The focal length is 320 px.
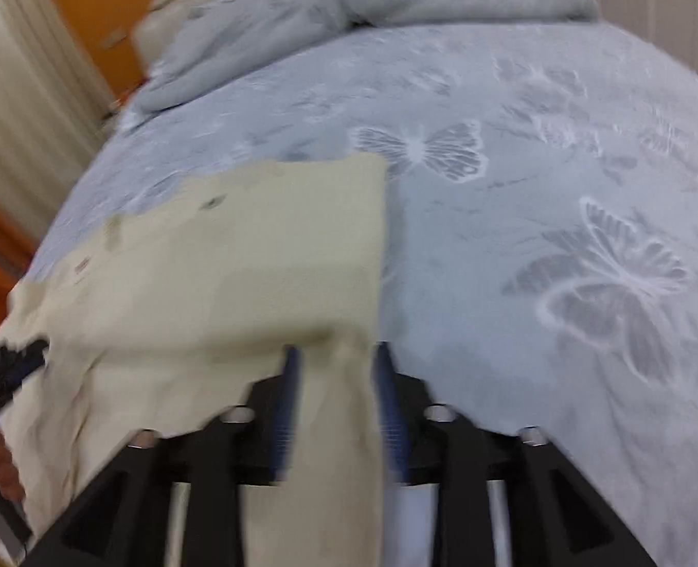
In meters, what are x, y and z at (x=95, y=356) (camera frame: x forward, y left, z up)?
(0.213, 0.224, -0.067)

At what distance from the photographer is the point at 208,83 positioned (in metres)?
0.606

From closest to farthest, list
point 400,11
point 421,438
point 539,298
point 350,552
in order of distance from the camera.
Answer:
point 421,438 → point 350,552 → point 539,298 → point 400,11

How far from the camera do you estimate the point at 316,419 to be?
149 mm

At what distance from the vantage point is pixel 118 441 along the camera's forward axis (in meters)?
0.165

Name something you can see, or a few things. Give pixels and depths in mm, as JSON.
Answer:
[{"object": "cardigan", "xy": [252, 259], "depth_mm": 217}]

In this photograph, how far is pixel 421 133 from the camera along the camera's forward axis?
10.96 inches

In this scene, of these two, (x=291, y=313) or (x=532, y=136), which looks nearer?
(x=291, y=313)

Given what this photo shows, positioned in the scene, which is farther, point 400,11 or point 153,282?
point 400,11

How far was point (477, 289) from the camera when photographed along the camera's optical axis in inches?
7.01

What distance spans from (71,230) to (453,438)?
697 millimetres

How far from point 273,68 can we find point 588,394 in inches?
29.42

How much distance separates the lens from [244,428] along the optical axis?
0.236 feet

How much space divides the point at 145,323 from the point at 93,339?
0.262 ft

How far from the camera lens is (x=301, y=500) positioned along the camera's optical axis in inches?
4.97

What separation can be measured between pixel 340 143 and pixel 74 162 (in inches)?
66.34

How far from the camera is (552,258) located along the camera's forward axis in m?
0.173

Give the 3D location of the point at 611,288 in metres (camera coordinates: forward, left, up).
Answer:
(0.149, -0.163, -0.004)
